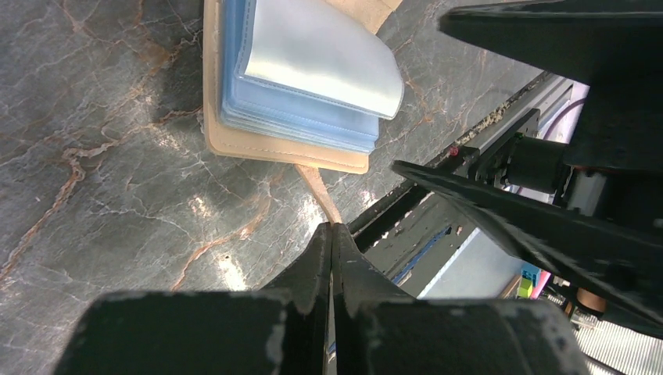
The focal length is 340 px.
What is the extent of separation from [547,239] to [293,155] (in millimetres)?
102

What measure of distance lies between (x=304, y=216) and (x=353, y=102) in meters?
0.080

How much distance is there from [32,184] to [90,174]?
0.016 m

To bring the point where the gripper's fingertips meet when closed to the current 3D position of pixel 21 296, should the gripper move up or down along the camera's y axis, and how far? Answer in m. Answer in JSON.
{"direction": "down", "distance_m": 0.019}

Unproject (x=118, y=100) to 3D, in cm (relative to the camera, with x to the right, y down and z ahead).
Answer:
(-7.9, -3.2, 12.1)

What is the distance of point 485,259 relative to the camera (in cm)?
51.4

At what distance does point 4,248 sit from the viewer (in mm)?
110

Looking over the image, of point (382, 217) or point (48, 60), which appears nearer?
point (48, 60)

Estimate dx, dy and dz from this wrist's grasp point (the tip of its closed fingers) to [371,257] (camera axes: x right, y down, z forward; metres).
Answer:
(0.030, 0.037, 0.127)

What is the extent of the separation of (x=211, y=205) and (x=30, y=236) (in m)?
0.065

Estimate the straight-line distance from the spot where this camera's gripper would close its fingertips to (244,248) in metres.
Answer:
0.059

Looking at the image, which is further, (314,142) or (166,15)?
(314,142)

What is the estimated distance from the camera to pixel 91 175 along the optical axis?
0.398 ft

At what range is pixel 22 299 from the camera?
4.62 inches

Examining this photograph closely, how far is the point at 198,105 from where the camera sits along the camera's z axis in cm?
14.1

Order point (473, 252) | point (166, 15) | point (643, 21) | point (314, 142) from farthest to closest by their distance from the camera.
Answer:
point (473, 252) → point (314, 142) → point (166, 15) → point (643, 21)

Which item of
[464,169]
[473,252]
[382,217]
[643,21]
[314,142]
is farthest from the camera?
[473,252]

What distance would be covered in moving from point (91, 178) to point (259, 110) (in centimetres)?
6.5

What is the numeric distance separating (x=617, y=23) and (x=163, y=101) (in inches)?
6.28

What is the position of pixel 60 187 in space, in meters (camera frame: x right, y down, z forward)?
(-0.096, 0.000, 0.116)

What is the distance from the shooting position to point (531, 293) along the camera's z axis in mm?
752

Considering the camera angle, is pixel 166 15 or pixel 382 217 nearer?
pixel 166 15

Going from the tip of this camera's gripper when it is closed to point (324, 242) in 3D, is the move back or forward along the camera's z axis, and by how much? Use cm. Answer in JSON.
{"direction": "back", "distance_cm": 3.0}

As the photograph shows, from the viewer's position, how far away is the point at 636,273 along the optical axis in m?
0.097

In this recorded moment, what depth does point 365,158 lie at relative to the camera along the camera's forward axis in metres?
0.184

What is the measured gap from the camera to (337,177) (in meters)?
0.218

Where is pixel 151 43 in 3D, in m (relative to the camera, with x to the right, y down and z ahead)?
(-0.068, -0.053, 0.123)
